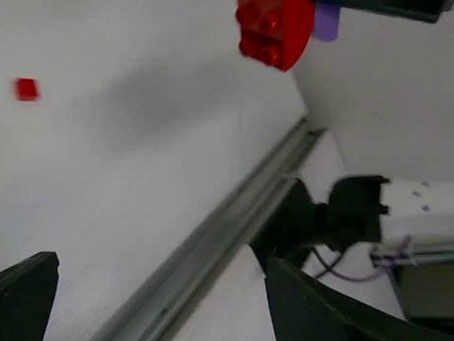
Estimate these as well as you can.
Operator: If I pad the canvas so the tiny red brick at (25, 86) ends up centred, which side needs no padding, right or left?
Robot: right
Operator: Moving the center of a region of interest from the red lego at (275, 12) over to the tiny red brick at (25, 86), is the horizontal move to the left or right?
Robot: left
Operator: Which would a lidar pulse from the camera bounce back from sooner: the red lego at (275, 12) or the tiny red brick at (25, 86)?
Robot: the red lego
